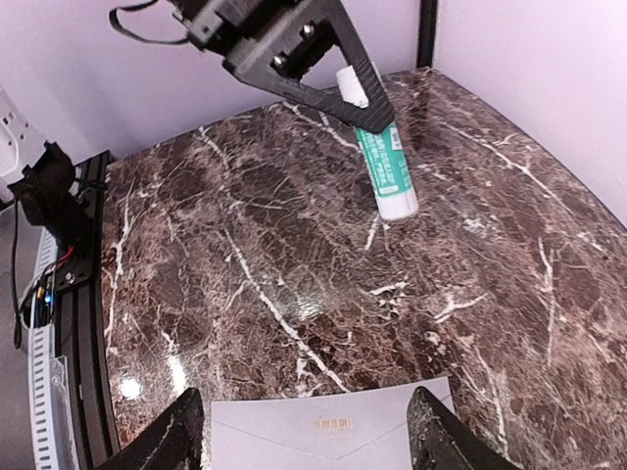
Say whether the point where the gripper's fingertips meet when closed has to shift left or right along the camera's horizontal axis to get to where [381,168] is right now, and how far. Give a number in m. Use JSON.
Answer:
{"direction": "right", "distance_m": 0.042}

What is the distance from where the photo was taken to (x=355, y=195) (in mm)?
426

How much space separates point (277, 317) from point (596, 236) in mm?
438

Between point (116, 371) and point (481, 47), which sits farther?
point (481, 47)

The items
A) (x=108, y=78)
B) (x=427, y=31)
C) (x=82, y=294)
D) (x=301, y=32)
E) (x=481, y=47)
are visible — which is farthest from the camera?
(x=427, y=31)

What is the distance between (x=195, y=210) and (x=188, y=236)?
4.5cm

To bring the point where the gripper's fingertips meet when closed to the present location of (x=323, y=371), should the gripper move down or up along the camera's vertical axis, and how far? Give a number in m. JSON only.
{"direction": "down", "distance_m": 0.073}

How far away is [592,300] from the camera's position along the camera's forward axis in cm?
29.2

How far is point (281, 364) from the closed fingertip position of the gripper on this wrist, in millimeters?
220

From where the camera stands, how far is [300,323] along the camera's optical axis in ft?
1.069

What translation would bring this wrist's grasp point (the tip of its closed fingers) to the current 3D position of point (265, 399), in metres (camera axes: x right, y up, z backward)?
(-0.035, -0.097, -0.185)

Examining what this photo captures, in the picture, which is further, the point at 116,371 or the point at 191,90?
the point at 191,90

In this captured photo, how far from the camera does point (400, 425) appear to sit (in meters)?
0.252

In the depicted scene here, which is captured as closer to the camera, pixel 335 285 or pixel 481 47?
pixel 335 285

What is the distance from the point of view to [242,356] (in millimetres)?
308

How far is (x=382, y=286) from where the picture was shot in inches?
13.46

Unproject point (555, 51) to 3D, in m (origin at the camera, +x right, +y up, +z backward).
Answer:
(0.404, 0.296, -0.377)

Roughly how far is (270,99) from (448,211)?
42.0 centimetres

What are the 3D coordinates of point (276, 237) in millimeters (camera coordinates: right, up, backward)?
(-32, -2, -395)

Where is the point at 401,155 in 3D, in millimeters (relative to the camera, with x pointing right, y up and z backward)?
(54, 45, -179)

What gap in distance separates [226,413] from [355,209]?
27.4 centimetres

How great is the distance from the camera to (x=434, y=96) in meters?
0.570

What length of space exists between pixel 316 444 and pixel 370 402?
60 mm

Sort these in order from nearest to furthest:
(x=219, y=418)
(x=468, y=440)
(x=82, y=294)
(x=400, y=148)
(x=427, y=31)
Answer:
(x=468, y=440) < (x=400, y=148) < (x=219, y=418) < (x=82, y=294) < (x=427, y=31)

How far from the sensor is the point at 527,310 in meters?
0.301

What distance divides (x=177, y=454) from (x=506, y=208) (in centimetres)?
44.7

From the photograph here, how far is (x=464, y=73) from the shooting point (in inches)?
23.51
